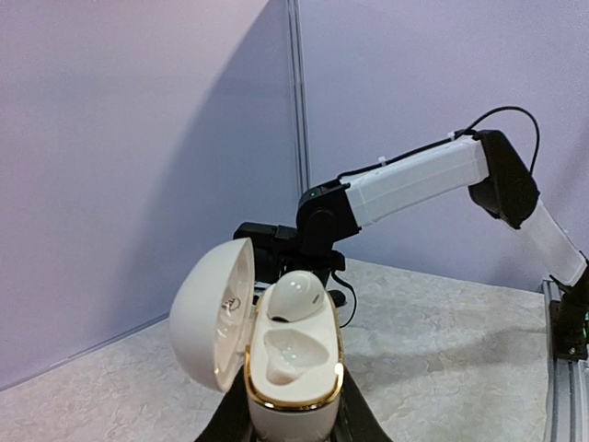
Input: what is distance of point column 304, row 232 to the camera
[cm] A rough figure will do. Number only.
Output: 35
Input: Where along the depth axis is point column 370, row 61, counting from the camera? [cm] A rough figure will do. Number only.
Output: 77
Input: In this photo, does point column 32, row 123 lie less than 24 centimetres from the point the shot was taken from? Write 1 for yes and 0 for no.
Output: 0
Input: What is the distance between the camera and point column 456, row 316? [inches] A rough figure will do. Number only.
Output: 21
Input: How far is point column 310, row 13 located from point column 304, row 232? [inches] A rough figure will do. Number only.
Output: 32
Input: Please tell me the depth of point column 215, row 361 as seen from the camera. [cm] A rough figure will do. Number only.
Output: 7
